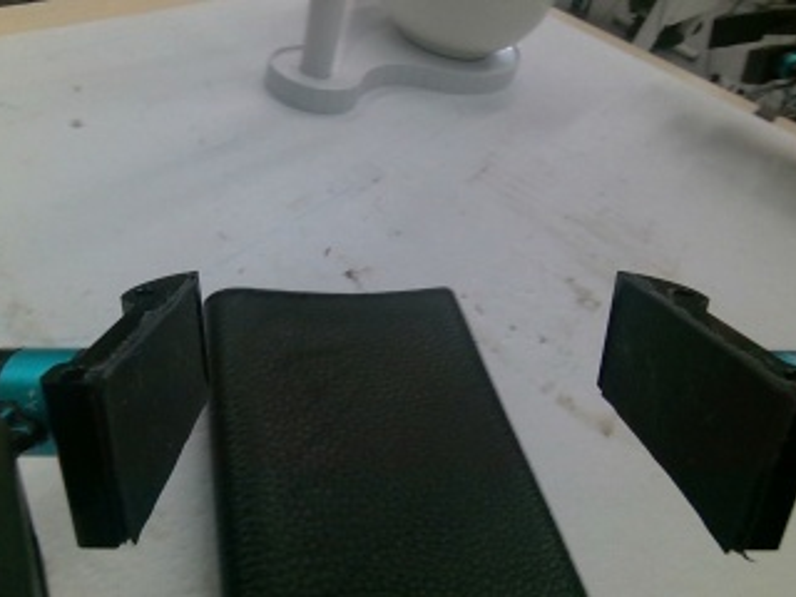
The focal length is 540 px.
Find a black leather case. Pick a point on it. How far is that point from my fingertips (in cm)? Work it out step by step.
Where the fingertips would meet: pixel (404, 329), depth ≈ 11.2 cm
Black leather case: pixel (379, 498), depth ≈ 14.6 cm
Forward = object depth − fingertip depth = 14.6 − 11.2 = 3.4 cm
Right of the fingertips ≈ -0.4 cm
Down from the fingertips ≈ 4.8 cm
Total distance = √(forward² + right² + down²) = √(3.4² + (-0.4)² + 4.8²) = 5.9 cm
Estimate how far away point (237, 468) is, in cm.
14.5
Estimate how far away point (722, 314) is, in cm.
27.9
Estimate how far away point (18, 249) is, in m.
0.197
